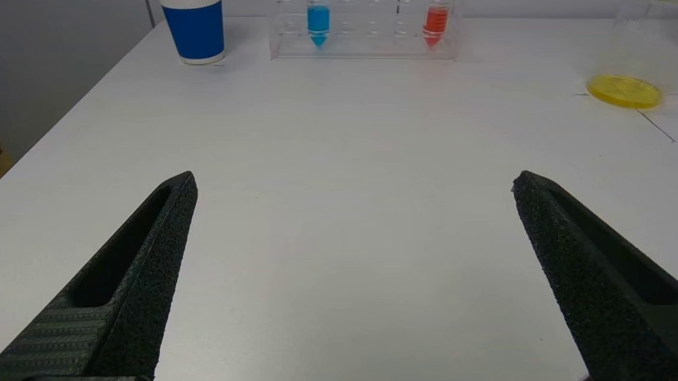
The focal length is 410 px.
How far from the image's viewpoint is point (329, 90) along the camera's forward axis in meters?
0.461

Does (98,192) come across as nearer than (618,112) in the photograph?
Yes

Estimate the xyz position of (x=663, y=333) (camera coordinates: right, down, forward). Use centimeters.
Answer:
(5.5, 2.5, 7.0)

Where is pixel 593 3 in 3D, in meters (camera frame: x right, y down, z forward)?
(0.410, -0.302, 0.664)

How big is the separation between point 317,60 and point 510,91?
0.778 feet

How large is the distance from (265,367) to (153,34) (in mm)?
565

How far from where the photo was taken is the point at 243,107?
42.8cm

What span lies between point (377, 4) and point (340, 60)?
0.196 metres

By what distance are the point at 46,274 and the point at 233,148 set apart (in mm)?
175

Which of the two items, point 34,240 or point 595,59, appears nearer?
point 34,240

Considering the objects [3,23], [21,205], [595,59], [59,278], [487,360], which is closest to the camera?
[487,360]

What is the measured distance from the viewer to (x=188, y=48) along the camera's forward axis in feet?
1.626

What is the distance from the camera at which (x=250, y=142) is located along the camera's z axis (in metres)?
0.377

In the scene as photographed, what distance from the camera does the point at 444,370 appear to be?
217 millimetres

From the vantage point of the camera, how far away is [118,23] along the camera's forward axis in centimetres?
69.4

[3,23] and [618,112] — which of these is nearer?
[618,112]

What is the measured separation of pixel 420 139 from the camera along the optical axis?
0.385 meters

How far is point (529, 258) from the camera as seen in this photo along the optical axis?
0.277 meters

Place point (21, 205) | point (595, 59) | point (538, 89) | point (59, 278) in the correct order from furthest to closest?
point (595, 59), point (538, 89), point (21, 205), point (59, 278)

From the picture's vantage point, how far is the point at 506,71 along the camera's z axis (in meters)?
0.506

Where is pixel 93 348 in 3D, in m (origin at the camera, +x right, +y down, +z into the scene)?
(-0.040, 0.026, 0.064)

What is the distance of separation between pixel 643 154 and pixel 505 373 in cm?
27.7

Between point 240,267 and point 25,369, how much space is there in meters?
0.208
